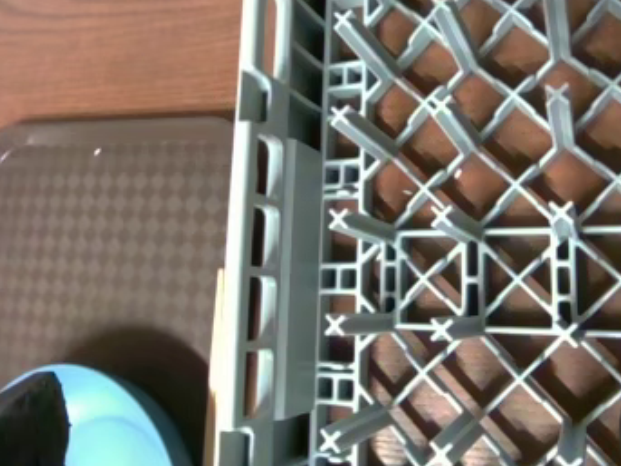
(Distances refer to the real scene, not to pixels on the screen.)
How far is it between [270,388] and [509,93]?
0.215 m

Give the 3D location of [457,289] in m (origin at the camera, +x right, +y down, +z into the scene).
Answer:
(0.086, 0.032, 0.341)

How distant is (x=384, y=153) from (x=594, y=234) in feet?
0.417

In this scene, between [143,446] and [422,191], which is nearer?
[422,191]

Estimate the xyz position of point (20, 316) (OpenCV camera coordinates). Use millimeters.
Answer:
(-237, 68, 502)

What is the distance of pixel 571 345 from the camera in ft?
1.029

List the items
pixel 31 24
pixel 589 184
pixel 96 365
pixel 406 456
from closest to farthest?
pixel 589 184 → pixel 406 456 → pixel 96 365 → pixel 31 24

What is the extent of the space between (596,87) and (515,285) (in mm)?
123

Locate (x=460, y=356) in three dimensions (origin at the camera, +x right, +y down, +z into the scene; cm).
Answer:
(8.8, 7.1, 34.0)

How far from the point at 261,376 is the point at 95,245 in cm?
22.2

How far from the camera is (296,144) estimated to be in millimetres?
353

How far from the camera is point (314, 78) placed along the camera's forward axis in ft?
1.280

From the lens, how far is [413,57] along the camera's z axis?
0.373 meters

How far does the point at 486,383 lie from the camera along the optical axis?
1.091 ft

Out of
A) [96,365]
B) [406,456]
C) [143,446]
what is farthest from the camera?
[96,365]

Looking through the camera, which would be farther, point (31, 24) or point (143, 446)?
point (31, 24)

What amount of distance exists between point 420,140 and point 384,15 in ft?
0.303

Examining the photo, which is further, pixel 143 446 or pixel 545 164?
pixel 143 446

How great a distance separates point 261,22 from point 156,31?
0.193 meters

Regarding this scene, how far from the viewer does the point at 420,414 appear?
0.347m

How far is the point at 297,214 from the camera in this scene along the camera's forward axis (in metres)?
0.355

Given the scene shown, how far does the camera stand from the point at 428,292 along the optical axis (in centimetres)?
34.8

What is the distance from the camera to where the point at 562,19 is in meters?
0.279
